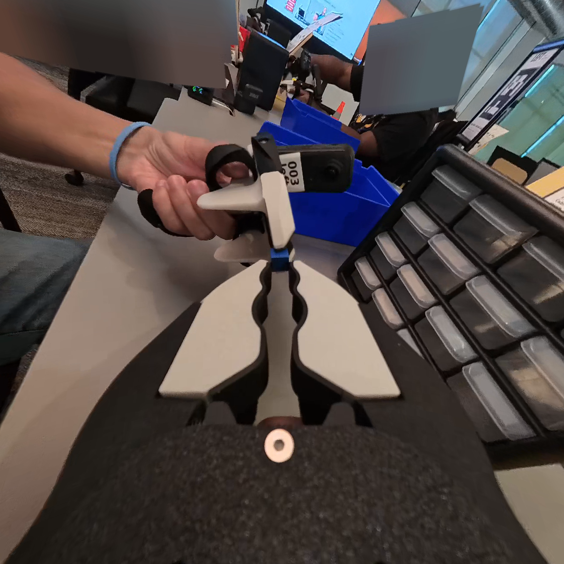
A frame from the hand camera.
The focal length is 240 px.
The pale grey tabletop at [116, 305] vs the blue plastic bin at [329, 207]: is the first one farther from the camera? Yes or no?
No.

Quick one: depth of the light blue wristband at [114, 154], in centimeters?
That's 22.0 cm.

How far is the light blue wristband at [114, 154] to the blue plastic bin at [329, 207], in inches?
My estimate is 11.3 in.

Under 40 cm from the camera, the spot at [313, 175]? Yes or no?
Yes.

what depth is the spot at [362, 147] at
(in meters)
It's about 1.107 m away.

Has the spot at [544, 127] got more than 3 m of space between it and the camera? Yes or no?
Yes.

